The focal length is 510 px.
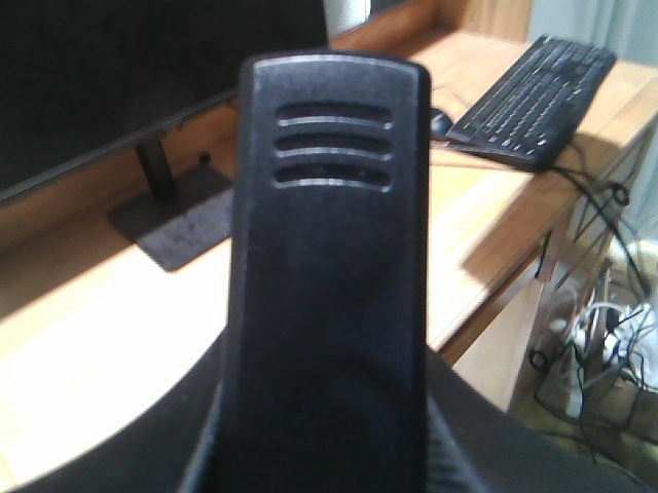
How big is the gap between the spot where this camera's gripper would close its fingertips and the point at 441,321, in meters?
0.45

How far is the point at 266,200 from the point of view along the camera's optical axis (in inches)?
3.15

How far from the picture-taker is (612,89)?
0.89m

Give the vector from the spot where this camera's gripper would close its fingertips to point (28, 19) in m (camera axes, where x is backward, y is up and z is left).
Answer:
(-0.338, 0.217, 0.259)

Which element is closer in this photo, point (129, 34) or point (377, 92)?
point (377, 92)

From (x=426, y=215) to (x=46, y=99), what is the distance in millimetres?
510

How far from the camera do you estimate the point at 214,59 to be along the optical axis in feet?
1.98

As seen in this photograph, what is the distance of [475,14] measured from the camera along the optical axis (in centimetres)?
114.1

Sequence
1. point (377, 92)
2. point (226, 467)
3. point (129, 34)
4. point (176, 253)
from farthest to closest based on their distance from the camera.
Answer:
point (176, 253)
point (129, 34)
point (377, 92)
point (226, 467)

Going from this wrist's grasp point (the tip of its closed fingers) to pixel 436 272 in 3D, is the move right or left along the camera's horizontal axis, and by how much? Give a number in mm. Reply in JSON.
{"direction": "right", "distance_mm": 140}

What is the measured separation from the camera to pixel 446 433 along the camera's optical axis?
0.07m

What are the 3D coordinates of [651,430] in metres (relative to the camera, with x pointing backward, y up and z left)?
(-1.089, -0.440, -0.720)

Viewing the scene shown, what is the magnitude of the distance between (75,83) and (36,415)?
1.065 ft

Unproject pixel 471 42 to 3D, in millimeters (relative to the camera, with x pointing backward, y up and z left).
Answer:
(-1103, 399, -337)

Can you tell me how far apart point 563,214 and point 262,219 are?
68.5cm

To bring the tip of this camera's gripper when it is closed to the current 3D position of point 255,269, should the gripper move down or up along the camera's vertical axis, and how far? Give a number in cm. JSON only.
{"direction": "up", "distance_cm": 2.3}

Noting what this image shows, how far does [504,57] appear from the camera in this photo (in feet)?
3.40

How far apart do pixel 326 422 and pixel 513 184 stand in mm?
694

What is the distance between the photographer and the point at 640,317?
3.909ft

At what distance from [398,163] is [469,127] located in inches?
29.62

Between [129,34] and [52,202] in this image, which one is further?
[52,202]

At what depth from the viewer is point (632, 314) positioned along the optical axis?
119.5cm

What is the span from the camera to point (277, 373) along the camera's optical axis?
0.243 feet

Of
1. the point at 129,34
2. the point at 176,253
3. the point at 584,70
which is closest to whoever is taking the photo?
the point at 129,34

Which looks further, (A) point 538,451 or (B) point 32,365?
(B) point 32,365

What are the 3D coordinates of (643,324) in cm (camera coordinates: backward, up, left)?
(-117.1, -22.6, -75.2)

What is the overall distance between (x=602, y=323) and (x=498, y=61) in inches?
26.80
